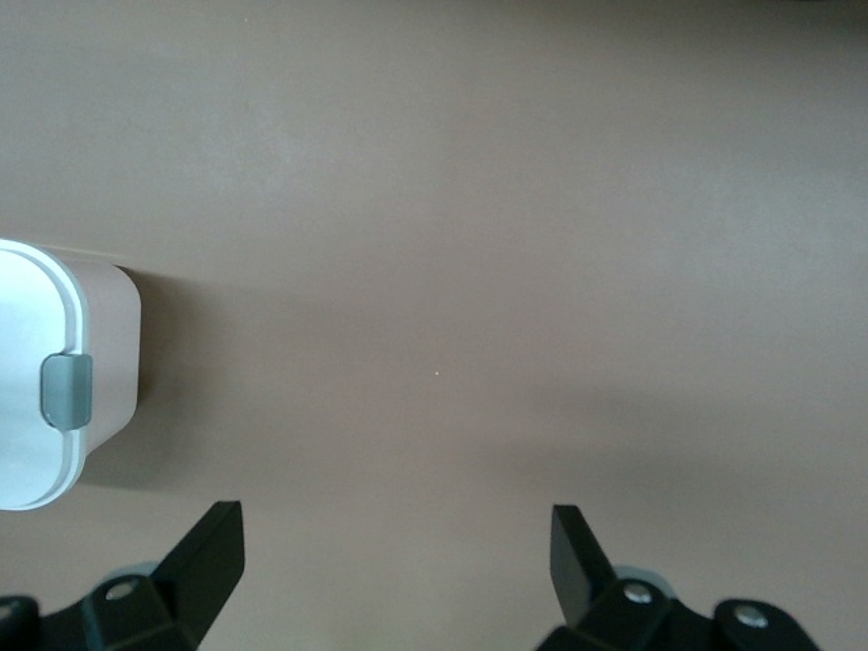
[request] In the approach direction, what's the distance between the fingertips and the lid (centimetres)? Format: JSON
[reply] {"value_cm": 28.2}
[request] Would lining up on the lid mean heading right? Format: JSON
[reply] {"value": false}
